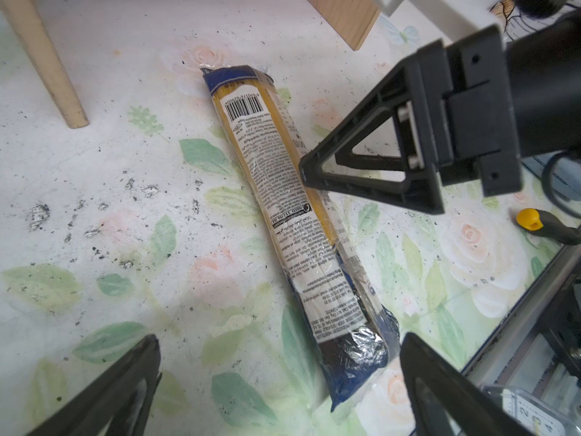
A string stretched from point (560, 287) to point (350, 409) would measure 0.33 metres.
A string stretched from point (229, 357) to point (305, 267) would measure 0.08 metres.
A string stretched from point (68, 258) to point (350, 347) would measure 0.20 metres.
